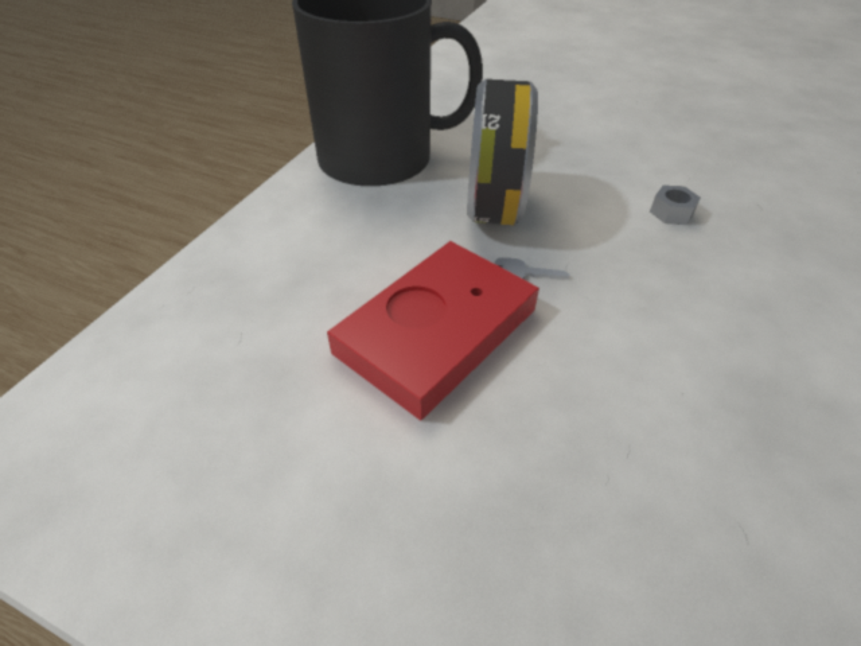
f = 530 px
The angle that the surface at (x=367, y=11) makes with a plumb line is 0°.
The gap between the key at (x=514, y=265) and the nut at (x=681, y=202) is 9.1 centimetres.
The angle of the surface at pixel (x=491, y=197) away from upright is 5°.
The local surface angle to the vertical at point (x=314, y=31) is 0°.
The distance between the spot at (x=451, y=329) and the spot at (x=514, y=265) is 7.8 centimetres.
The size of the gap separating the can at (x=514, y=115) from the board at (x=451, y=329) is 2.3 centimetres.
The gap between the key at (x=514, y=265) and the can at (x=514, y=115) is 2.3 centimetres.
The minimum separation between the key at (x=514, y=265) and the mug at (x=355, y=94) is 10.9 centimetres.
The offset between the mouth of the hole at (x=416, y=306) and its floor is 0.3 centimetres.
